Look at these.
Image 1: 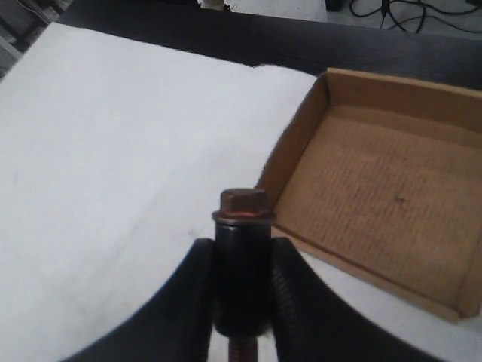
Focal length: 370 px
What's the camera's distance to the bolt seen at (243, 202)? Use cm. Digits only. 10.9
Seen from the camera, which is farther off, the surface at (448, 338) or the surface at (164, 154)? surface at (164, 154)
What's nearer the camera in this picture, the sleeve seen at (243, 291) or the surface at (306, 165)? sleeve seen at (243, 291)
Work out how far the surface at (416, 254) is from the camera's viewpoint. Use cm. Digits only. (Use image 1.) 24.5
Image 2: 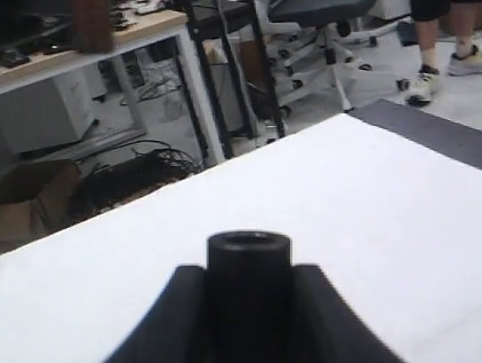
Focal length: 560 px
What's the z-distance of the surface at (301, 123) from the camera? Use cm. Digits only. 253.5
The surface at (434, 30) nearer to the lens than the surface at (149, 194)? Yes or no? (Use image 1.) no
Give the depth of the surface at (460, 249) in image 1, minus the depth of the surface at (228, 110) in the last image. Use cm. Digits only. -222.3
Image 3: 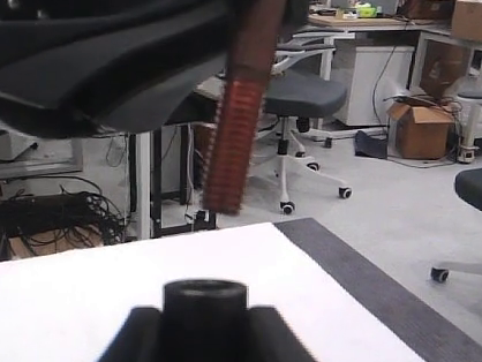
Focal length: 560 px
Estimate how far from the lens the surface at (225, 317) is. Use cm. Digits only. 10.6
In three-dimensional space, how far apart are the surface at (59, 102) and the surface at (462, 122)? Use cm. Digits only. 321.0
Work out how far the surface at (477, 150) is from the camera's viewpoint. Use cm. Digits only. 321.0
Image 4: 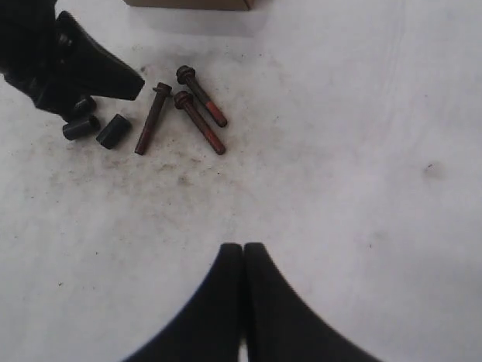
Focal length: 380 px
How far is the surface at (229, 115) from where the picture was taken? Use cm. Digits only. 35.8
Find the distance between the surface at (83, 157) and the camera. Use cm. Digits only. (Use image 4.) 40.0
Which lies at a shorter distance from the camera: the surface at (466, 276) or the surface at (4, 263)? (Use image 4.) surface at (466, 276)
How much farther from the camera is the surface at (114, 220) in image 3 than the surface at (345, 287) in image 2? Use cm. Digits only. 160.5
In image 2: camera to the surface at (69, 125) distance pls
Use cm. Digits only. 288.8
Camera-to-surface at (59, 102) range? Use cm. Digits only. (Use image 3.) 14.2
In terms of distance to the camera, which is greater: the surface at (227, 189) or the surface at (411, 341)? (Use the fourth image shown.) surface at (227, 189)
